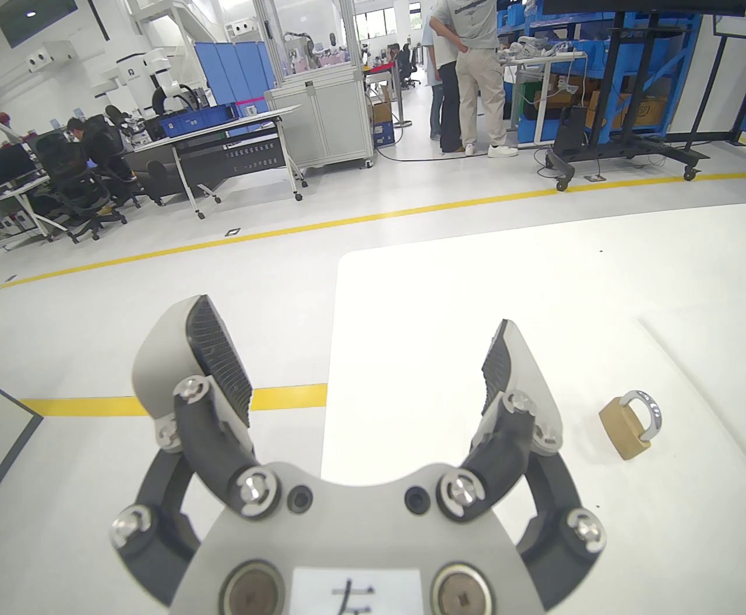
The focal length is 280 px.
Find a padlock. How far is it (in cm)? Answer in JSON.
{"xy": [624, 435], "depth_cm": 22.3}
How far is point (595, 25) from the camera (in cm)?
262.6
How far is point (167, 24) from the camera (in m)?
4.95
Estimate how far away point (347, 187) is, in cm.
269.7
